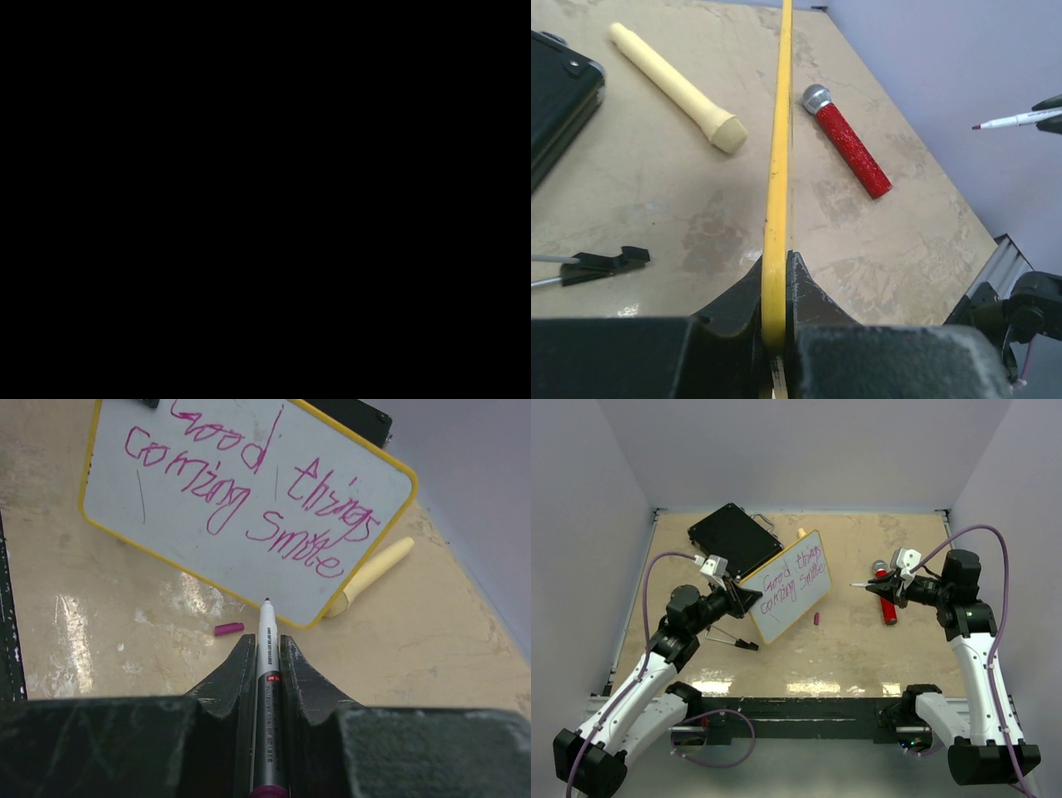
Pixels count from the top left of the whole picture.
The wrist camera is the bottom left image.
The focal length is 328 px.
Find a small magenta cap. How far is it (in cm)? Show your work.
Location: (230, 629)
Edge pixels: (214, 632), (244, 626)
Apparent size = √((244 - 214)² + (632 - 626)²) = 31 px
Actual size ≈ 4.2 cm
Distance = focal length · actual size / apparent size = 328 · 4.2 / 31 = 44.4 cm
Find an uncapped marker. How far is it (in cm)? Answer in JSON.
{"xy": [267, 674], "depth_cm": 11.8}
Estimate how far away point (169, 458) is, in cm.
30.8
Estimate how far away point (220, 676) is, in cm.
9.5
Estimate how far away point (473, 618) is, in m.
0.561
